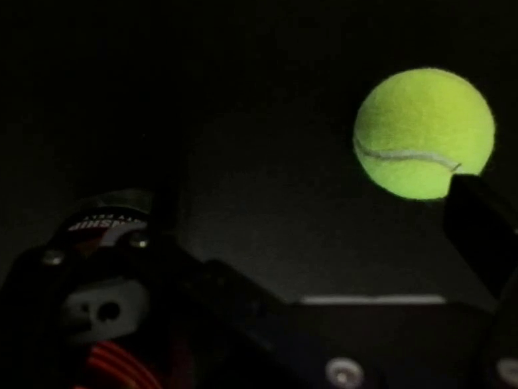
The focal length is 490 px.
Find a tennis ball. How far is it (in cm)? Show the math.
Pixel: (426, 124)
Endpoints: (364, 169), (481, 95)
Size in the image = √((481 - 364)² + (169 - 95)²) = 138 px
Physical size ≈ 6.6 cm
Depth = focal length × physical size / size in the image = 490 × 6.6 / 138 = 23.4 cm
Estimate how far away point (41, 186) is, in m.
0.284
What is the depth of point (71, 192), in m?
0.286
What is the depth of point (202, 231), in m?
0.294
